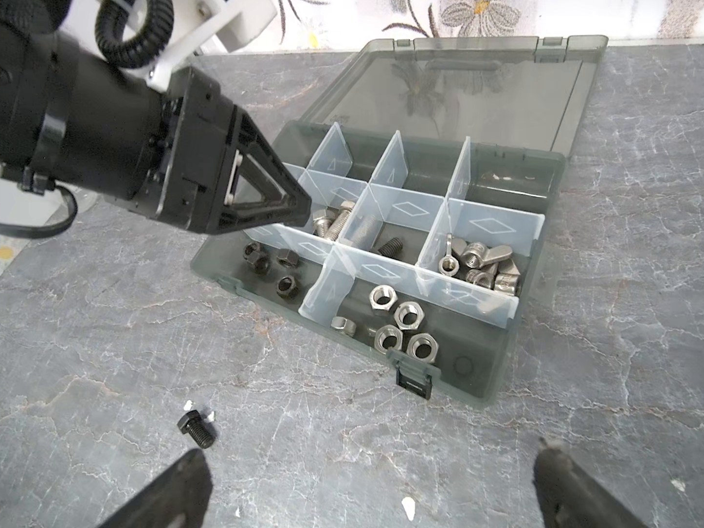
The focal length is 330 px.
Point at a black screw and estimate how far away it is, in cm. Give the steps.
Position in the image: (191, 426)
Endpoints: (184, 414), (207, 447)
Size in pixels = √((207 − 184)² + (447 − 414)²) = 40 px
Actual size ≈ 3.4 cm
Depth = focal length × actual size ÷ size in pixels = 330 × 3.4 ÷ 40 = 28.1 cm
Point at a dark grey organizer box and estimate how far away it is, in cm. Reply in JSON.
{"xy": [464, 112], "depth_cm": 38.3}
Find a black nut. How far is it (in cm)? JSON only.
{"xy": [289, 260], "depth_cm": 33.4}
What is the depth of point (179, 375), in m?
0.333
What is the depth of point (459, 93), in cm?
39.8
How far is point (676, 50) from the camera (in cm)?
33.6
